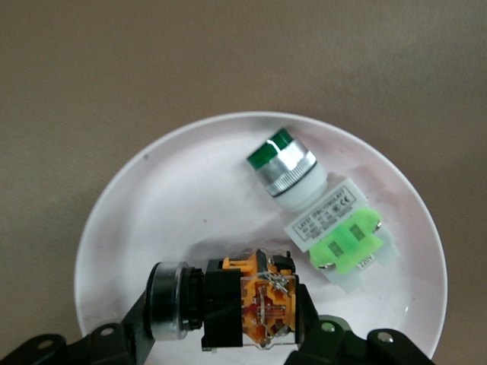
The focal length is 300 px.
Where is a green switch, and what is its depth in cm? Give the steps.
Location: (319, 205)
Edges: (265, 139), (367, 266)
Size in the image = √((367 − 265)² + (266 − 139)²) = 163 px
Real size ≈ 7.6 cm
Distance from the camera = focal length × real size / size in the image = 300 × 7.6 / 163 = 14.0 cm
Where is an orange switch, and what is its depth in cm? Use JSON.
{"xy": [235, 308], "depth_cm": 12.7}
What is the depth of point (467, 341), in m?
0.165
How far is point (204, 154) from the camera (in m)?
0.151
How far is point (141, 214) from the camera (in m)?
0.158
